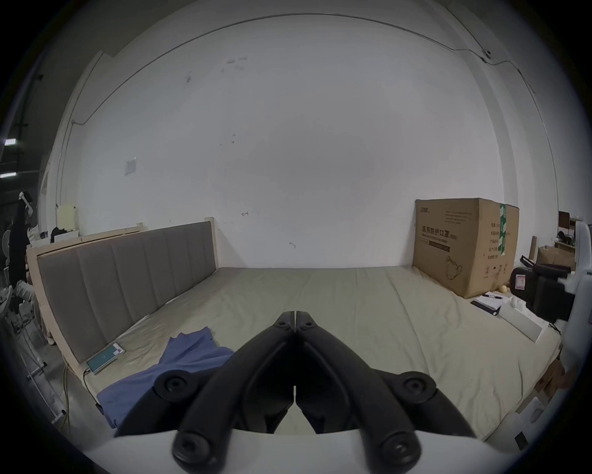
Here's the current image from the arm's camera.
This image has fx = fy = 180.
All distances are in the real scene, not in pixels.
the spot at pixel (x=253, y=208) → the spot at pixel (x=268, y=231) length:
19.2 cm
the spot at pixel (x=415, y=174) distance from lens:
105.6 cm
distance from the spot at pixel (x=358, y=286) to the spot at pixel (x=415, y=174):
93.4 cm
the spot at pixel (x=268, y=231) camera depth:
119.8 cm
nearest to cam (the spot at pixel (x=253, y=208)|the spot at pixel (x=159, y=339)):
the spot at pixel (x=159, y=339)
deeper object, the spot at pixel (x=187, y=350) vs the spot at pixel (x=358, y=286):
the spot at pixel (x=358, y=286)
